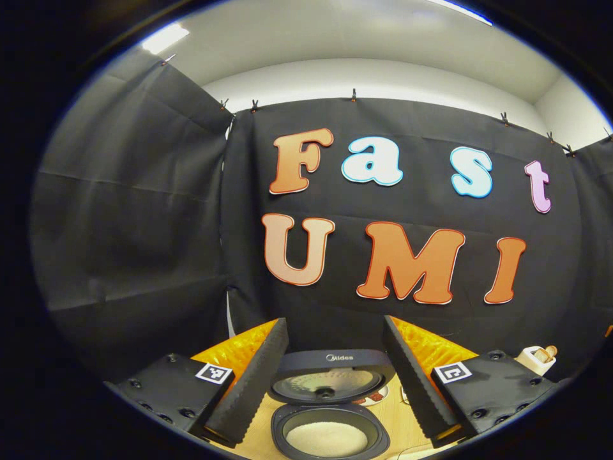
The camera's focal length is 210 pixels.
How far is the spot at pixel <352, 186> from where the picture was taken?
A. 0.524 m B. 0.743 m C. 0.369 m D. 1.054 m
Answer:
B.
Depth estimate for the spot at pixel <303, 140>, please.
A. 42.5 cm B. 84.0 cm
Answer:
B.
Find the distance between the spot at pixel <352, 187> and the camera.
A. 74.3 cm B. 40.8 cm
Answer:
A.
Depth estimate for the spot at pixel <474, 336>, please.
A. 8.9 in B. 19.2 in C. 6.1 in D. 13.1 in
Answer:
B.
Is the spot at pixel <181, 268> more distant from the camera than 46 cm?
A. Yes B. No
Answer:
A.
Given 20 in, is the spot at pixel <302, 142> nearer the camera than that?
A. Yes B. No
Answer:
B.
